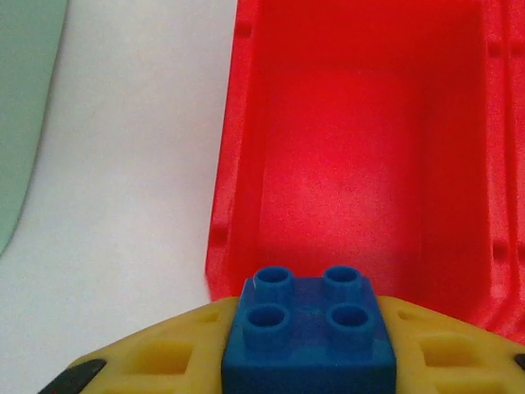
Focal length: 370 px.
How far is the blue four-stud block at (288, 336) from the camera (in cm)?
7.4
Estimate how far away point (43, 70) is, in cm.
22.4
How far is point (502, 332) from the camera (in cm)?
16.1
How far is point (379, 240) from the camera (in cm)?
22.1
